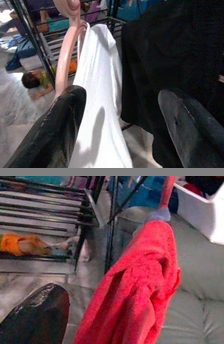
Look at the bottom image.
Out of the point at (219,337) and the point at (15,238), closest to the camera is the point at (219,337).
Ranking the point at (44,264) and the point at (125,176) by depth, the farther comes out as the point at (44,264).
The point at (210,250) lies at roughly six hundred thirty-three millimetres from the camera.
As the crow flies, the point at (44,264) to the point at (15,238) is one hundred seventy-seven millimetres.
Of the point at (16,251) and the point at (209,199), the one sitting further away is the point at (16,251).
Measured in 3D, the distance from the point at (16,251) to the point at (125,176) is six hundred twenty-four millimetres.
